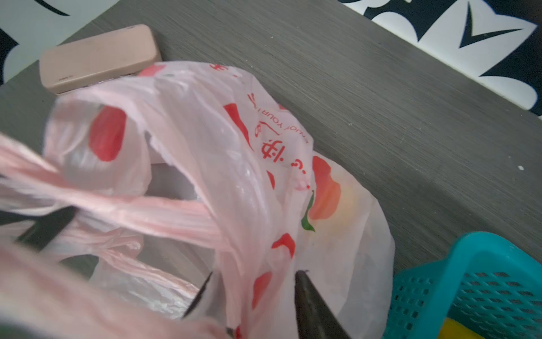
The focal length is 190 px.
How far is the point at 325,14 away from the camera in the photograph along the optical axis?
14.52 inches

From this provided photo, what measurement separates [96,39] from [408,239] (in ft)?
1.73

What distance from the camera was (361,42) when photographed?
0.35m

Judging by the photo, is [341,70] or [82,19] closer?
[341,70]

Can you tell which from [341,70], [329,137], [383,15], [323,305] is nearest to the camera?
[323,305]

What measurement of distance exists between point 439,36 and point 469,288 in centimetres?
39.9

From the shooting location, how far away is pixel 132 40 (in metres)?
0.29

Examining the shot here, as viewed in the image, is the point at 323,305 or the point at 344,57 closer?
the point at 323,305

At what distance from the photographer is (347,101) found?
12.28 inches

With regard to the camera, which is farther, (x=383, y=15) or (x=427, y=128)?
(x=383, y=15)

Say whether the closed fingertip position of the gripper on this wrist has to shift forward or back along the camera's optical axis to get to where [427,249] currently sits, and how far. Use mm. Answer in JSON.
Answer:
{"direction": "forward", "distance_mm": 154}

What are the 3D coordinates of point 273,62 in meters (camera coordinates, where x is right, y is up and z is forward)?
(0.024, 0.177, 0.330)

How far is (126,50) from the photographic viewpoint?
28.8 cm

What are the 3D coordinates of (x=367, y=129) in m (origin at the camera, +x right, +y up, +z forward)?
(0.170, 0.060, 0.298)

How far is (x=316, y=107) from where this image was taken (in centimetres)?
30.6

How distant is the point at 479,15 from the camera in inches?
12.09

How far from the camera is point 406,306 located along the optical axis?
0.18m

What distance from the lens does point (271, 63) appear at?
0.33m

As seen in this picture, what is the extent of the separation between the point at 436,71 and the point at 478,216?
238 millimetres

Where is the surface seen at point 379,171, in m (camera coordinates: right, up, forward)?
(0.176, -0.001, 0.278)

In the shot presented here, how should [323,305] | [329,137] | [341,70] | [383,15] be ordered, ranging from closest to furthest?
[323,305]
[329,137]
[341,70]
[383,15]

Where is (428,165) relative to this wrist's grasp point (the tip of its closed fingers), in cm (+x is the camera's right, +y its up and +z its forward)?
(25.5, 5.8, 19.0)

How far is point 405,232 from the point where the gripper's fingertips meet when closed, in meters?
0.26

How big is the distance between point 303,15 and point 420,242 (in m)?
0.41

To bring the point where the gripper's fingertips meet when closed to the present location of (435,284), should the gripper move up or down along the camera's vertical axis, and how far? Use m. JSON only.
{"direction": "down", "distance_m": 0.030}

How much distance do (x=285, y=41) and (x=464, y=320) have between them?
444 millimetres

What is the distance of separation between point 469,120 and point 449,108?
34 mm
